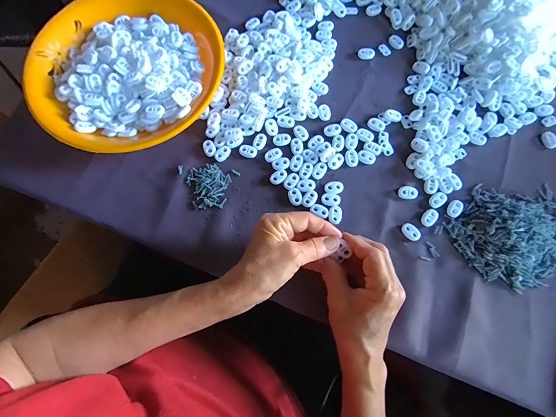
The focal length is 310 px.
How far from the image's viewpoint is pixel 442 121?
38.9cm

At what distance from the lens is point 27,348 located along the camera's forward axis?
0.853ft

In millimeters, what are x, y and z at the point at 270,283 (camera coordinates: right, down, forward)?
(-7, 66, 269)

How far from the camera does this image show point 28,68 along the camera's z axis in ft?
1.25

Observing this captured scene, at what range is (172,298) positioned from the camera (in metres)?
0.28

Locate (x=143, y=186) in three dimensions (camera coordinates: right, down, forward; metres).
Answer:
(-0.166, -0.028, 0.376)

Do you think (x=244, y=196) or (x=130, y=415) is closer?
(x=130, y=415)

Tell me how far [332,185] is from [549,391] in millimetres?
314

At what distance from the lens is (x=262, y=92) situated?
0.40m

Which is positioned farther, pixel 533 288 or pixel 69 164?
pixel 69 164

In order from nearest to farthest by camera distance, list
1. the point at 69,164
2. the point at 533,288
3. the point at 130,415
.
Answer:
the point at 130,415 < the point at 533,288 < the point at 69,164

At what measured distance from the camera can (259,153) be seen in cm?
38.7

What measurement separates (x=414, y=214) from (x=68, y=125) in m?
0.43

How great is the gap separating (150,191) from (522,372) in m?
0.46

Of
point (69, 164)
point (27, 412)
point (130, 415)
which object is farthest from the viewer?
point (69, 164)

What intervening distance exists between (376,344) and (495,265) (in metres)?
0.18

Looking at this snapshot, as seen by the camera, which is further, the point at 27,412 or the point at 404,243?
the point at 404,243

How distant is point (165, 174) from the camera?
38.0cm

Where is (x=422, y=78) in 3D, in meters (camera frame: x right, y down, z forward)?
(0.196, -0.177, 0.414)

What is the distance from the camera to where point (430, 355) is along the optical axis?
0.33m

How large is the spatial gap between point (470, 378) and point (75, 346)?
0.39 m

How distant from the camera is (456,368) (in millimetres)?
321

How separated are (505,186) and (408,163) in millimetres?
122
